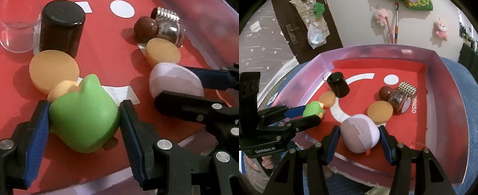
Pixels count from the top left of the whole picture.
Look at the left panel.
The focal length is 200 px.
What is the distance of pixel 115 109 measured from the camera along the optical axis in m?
0.117

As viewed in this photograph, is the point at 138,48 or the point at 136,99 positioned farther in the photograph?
the point at 138,48

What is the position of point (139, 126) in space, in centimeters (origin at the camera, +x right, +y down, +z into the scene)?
(1.0, 1.5, 9.9)

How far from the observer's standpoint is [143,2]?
0.260 metres

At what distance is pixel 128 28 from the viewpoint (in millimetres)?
223

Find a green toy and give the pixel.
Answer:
(83, 120)

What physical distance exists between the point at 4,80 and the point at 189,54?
0.204 meters

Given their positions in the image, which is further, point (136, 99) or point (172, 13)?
point (172, 13)

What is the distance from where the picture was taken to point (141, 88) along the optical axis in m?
0.186

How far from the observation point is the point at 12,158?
7.3 cm

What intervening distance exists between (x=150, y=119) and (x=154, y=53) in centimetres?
6.5

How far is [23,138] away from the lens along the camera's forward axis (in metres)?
0.082

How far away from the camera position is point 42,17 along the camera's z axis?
13.5 cm

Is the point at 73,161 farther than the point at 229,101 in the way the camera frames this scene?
No

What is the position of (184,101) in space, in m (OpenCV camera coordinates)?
(0.047, 0.004, 0.142)

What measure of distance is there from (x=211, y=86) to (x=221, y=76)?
1.5cm

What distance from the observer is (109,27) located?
213mm

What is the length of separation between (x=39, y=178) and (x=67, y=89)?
2.40 inches
